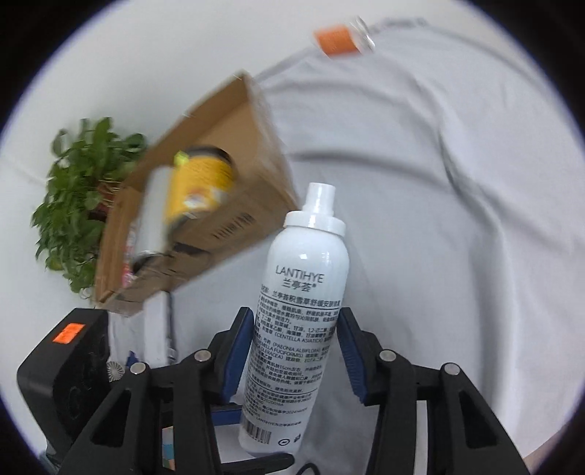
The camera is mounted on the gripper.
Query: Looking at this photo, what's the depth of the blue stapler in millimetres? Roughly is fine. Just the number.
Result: Not in this picture
Query: what depth is the surface at x=226, y=111 at
Report lengths in millimetres. Roughly is fine. Just the number.
Result: 370
